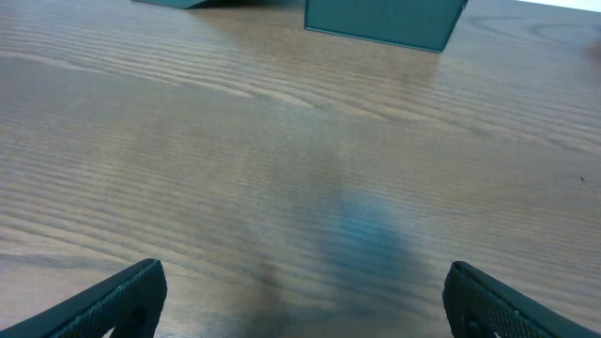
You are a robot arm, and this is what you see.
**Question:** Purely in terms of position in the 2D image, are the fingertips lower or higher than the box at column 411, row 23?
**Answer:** Lower.

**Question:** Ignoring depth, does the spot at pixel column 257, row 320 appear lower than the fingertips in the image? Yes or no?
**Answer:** Yes.

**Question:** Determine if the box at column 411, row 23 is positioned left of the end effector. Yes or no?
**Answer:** No.

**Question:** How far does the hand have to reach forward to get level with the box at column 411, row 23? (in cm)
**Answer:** 34.1

